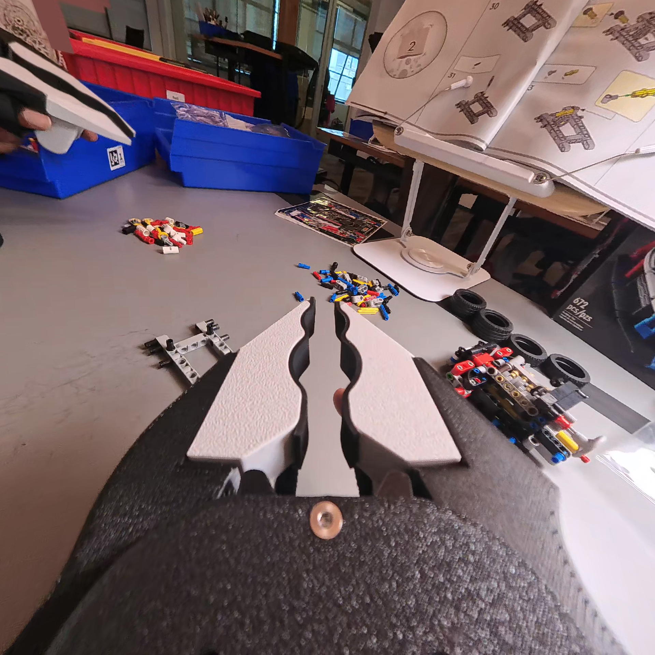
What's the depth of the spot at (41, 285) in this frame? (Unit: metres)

0.243

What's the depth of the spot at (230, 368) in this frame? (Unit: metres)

0.089

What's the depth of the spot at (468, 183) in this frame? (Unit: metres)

1.428

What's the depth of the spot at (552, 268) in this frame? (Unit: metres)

2.003

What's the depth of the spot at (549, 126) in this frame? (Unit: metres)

0.284

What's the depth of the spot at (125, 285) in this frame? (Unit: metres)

0.267

